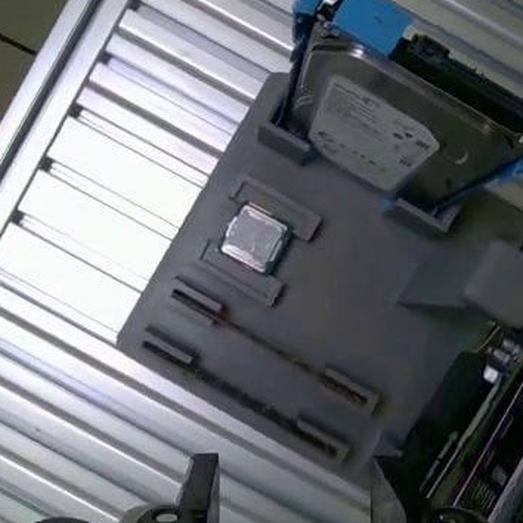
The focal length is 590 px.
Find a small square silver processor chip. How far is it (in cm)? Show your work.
Pixel: (256, 237)
Endpoints: (230, 225), (279, 251)
Apparent size = sqrt((279 - 230)**2 + (251 - 225)**2) = 55 px
Real size ~ 3.4 cm
Depth = focal length * real size / apparent size = 590 * 3.4 / 55 = 36.5 cm
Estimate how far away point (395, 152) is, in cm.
29.7
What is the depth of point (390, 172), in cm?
32.7
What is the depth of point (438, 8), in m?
0.381
